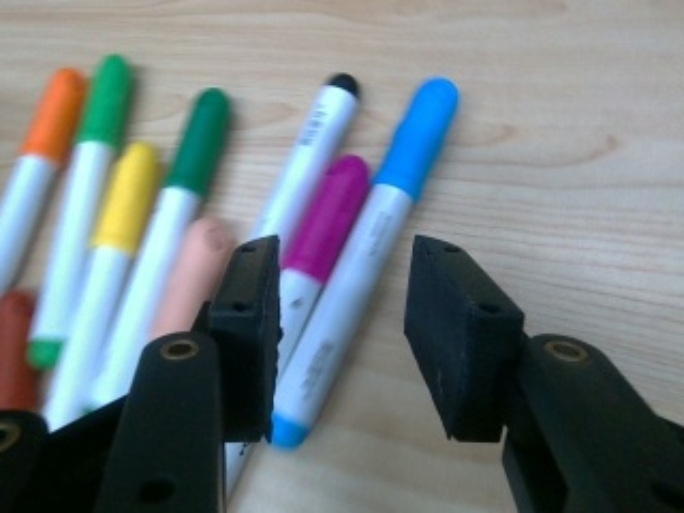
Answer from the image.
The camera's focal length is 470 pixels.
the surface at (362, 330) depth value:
157 mm
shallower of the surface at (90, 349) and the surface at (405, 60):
the surface at (90, 349)
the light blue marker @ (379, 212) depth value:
155 mm
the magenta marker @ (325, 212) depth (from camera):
157 mm
